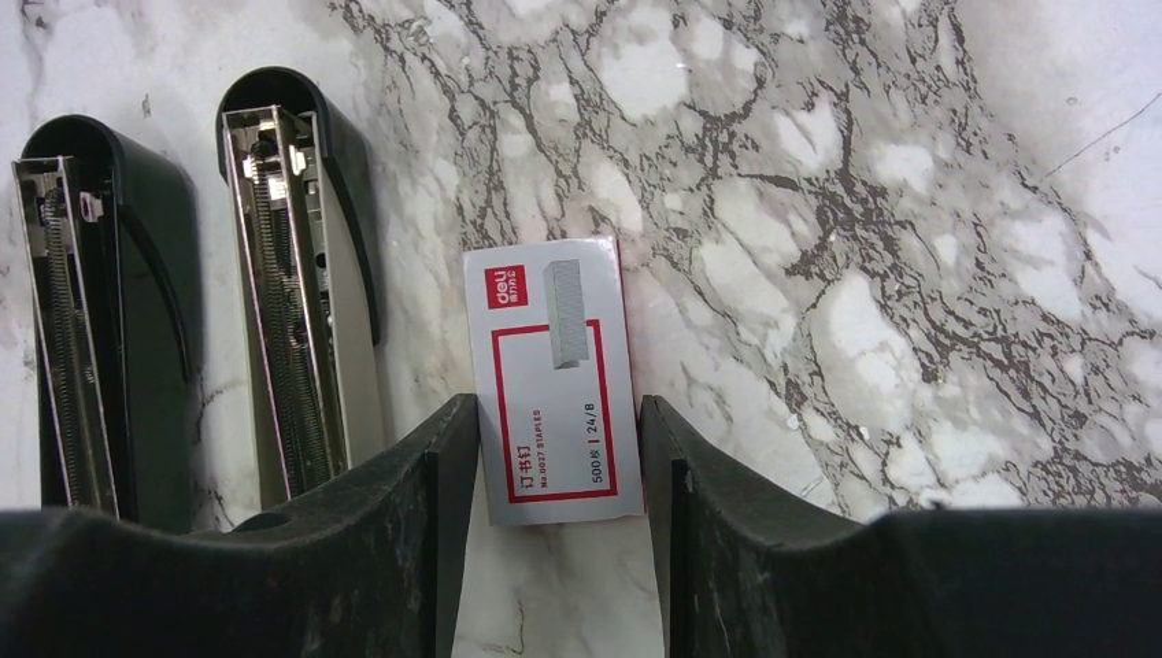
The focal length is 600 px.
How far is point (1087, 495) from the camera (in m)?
0.143
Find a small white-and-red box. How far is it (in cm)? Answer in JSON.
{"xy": [546, 307], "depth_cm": 14.8}
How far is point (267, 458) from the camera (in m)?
0.140
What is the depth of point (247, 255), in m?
0.137
